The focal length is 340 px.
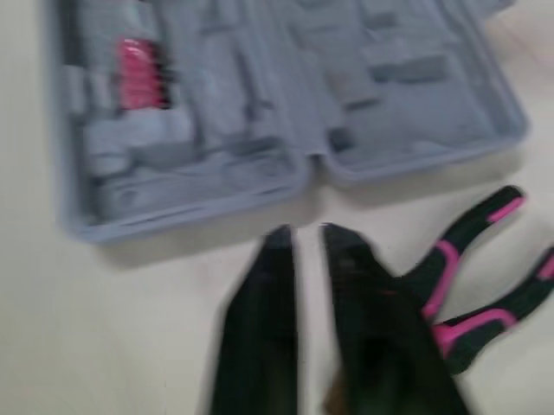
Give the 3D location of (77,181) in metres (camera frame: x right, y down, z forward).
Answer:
(-0.100, -0.012, 0.165)

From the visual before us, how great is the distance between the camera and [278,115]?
0.183 metres

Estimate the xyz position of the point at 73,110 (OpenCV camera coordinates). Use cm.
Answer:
(-11.0, -5.1, 17.9)

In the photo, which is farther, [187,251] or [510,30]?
[510,30]

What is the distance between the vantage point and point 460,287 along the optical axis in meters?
0.167

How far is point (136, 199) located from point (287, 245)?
113mm

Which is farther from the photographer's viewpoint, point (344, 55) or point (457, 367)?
point (344, 55)

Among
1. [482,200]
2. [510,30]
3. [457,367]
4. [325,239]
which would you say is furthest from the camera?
[510,30]

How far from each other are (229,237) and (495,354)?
13.9 cm

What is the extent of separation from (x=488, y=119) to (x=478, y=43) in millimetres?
53

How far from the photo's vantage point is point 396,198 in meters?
0.182

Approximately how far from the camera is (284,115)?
18.4 cm

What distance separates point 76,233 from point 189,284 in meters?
0.056

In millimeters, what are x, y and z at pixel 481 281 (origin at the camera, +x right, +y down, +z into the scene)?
(101, 38, 169)

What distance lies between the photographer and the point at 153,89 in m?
0.179

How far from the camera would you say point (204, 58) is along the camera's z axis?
184 millimetres

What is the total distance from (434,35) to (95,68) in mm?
207

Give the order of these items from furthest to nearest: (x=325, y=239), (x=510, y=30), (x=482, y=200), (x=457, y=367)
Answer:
(x=510, y=30)
(x=482, y=200)
(x=457, y=367)
(x=325, y=239)

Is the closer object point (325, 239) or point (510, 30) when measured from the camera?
point (325, 239)

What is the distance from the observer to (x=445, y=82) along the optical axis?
206mm

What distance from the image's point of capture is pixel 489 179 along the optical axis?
7.41 inches

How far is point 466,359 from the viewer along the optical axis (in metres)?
0.153

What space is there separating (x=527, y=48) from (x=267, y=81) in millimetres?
174
